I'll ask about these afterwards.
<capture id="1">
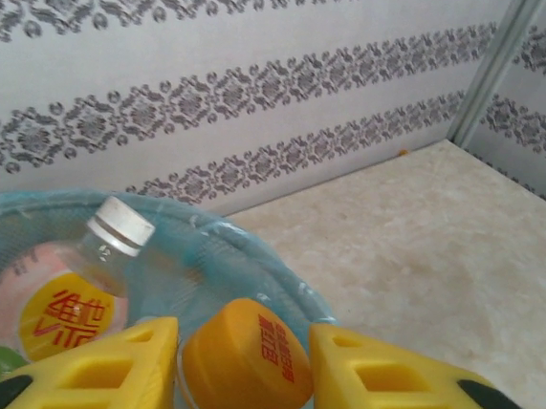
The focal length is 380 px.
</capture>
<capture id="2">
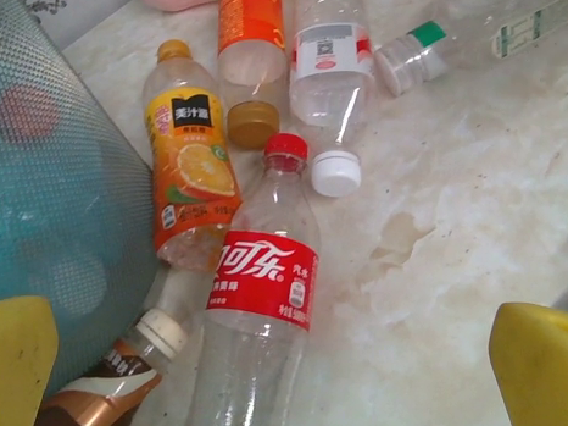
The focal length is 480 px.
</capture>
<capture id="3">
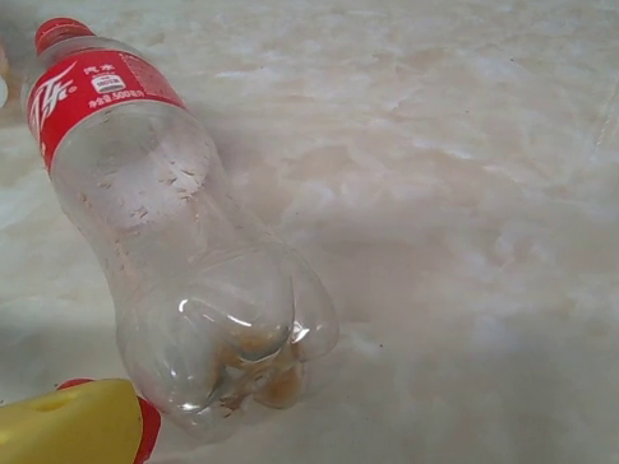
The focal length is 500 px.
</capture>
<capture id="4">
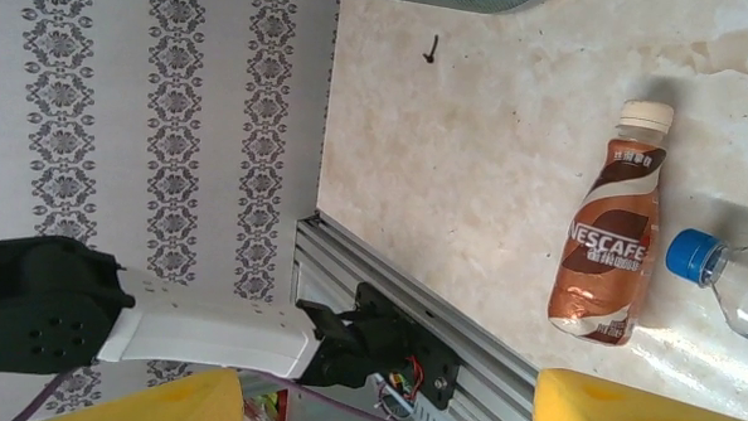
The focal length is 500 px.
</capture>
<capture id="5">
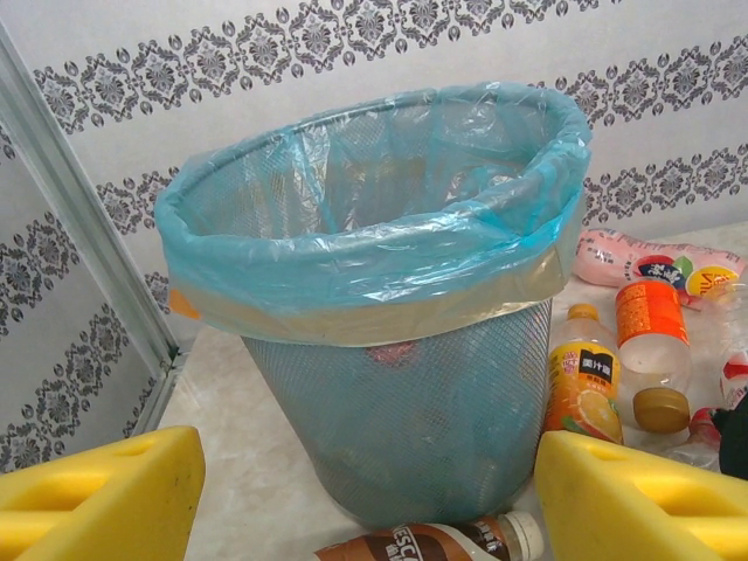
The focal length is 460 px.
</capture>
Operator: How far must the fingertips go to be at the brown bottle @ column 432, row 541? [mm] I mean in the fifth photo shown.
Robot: 259
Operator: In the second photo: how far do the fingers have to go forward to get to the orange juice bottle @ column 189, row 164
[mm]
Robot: 214
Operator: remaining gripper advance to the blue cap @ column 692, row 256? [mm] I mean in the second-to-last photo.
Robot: 179
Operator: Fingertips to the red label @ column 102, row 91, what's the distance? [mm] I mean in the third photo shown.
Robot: 168
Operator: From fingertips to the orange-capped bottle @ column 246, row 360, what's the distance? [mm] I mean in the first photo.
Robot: 13
